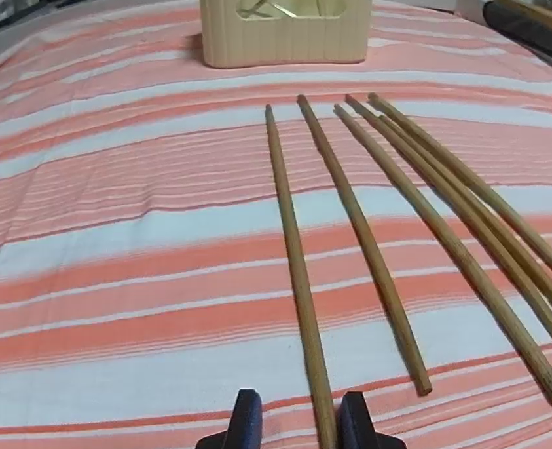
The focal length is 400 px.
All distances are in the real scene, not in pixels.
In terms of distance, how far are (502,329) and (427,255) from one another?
0.047 m

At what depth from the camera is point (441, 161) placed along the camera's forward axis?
233 millimetres

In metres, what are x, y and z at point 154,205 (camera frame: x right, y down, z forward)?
(-0.062, -0.011, 0.201)

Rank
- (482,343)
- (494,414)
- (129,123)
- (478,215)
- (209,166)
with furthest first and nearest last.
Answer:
(129,123), (209,166), (478,215), (482,343), (494,414)

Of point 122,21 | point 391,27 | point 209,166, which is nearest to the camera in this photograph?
point 209,166

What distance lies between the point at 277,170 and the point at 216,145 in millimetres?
49

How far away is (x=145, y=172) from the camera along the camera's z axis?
0.743 feet

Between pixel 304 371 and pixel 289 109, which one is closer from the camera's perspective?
pixel 304 371

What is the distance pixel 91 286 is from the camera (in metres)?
0.161

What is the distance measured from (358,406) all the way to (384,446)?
0.020 meters

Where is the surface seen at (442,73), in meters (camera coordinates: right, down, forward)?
(0.161, -0.158, 0.361)

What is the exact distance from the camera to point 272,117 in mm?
269

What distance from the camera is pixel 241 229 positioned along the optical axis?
183 mm

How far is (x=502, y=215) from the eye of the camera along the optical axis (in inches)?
7.55

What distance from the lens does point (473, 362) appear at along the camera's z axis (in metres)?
0.127

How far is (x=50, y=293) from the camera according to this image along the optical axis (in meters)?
0.158

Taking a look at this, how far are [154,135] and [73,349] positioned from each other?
16.4 centimetres

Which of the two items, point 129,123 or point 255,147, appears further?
point 129,123

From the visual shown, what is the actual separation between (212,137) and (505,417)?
220 mm

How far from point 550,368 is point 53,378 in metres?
0.187

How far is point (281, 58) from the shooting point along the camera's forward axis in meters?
0.364

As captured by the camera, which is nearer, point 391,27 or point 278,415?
point 278,415

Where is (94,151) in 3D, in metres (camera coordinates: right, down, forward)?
(-0.122, -0.054, 0.253)
